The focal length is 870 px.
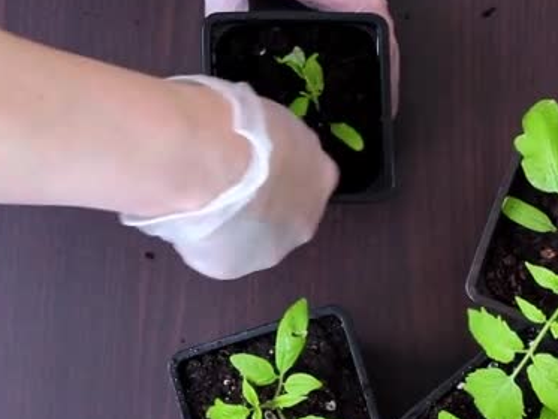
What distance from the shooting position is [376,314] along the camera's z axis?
64 cm

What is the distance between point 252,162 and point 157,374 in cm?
22

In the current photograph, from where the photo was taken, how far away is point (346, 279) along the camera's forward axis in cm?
65

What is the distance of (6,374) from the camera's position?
66 cm

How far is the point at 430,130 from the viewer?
0.66 m

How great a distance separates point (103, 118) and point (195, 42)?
0.29 m

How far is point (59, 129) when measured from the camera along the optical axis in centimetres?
40

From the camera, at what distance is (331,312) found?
23.1 inches

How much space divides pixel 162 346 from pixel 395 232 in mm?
193

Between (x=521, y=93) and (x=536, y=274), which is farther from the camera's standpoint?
(x=521, y=93)

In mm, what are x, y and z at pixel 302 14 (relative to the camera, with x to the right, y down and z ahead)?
(17, -137, 612)

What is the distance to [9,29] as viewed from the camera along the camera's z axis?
70cm

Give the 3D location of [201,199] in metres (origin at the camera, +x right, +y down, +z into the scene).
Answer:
(-0.04, -0.01, 0.49)

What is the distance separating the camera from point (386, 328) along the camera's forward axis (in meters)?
0.64

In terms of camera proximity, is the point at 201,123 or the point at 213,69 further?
the point at 213,69

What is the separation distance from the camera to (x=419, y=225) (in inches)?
25.5

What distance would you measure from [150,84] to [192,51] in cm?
25

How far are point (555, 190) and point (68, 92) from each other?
29 cm

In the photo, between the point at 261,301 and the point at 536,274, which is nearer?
the point at 536,274

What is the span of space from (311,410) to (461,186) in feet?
0.66

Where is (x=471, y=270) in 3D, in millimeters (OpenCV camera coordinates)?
(129, 41, 577)
